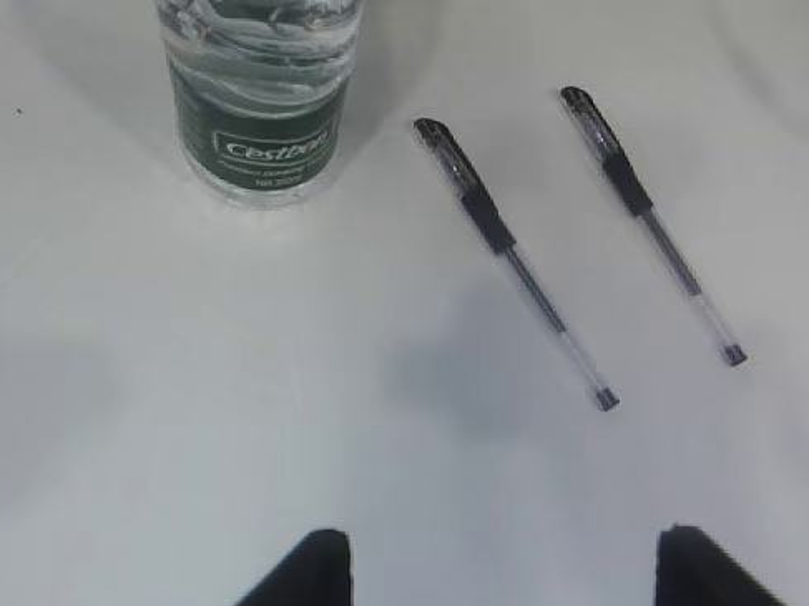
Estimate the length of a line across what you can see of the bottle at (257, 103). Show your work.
Real span ≈ 5.3 cm
Endpoints: (176, 103), (341, 103)
Span in pixels = 341 - 176 = 165 px
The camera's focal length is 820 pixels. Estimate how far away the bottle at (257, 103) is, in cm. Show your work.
Distance = focal length * real span / span in pixels = 820 * 5.3 / 165 = 26.3 cm
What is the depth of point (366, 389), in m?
0.329
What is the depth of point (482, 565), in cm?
32.6
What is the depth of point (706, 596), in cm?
9.5
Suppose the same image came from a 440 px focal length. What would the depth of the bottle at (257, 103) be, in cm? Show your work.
Distance = focal length * real span / span in pixels = 440 * 5.3 / 165 = 14.1 cm
